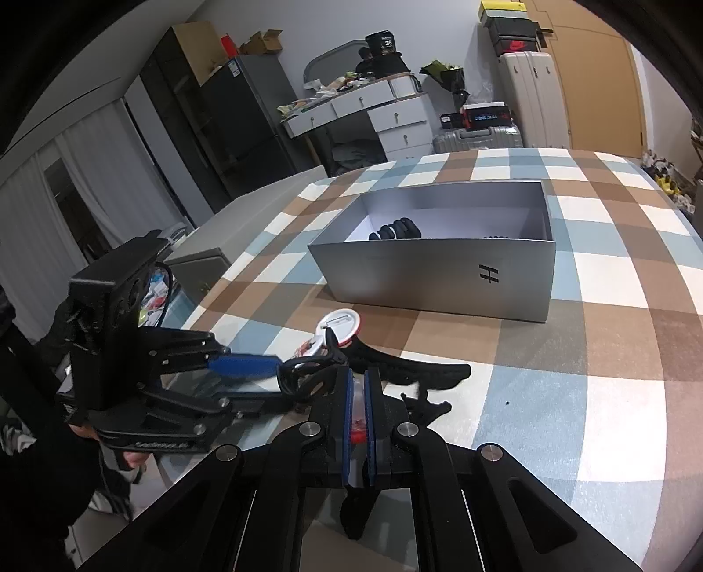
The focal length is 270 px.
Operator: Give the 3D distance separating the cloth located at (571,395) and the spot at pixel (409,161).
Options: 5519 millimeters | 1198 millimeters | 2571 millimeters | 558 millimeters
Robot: 558 millimeters
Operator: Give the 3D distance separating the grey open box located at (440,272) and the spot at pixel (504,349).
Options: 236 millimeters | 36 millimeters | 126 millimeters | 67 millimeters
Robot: 67 millimeters
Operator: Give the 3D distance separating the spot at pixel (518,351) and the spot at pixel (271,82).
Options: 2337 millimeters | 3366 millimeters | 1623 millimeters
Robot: 2337 millimeters
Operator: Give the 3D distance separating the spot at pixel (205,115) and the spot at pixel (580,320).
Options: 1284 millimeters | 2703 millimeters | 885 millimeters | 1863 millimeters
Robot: 2703 millimeters
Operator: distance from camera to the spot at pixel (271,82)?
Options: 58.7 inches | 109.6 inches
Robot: 58.7 inches
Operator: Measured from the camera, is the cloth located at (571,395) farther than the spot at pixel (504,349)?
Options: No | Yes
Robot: No
